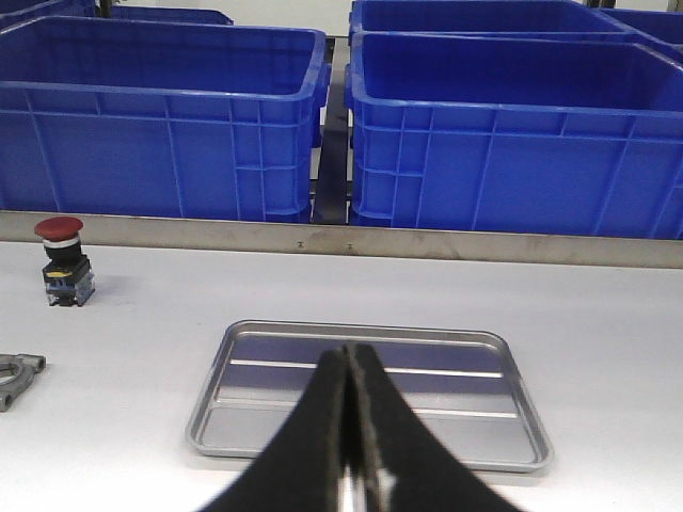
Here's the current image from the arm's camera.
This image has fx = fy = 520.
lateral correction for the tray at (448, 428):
right
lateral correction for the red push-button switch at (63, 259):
left
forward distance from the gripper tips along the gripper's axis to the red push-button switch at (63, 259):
335 mm
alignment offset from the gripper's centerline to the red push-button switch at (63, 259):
249 mm left, 107 mm down
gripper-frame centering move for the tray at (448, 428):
72 mm right, 176 mm down
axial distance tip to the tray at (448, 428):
199 mm
